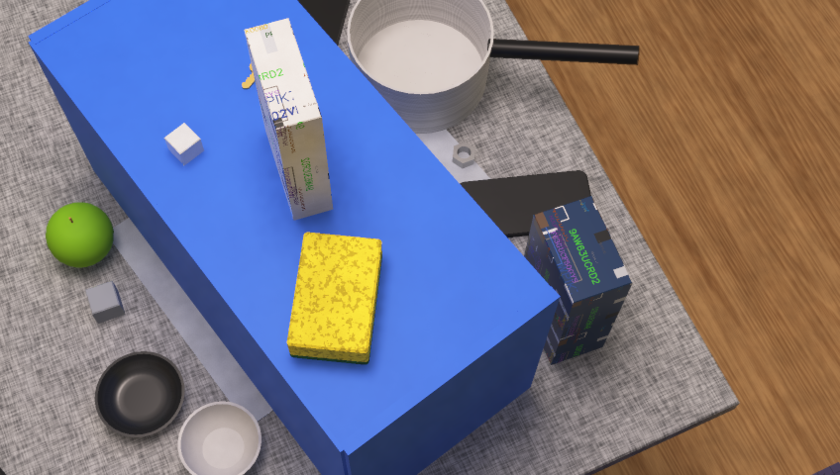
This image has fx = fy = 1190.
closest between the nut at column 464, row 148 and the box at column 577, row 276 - The box.
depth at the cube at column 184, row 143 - 42.8 inches.
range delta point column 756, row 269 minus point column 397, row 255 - 49.0 inches.
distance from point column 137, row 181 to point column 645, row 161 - 59.1 inches.
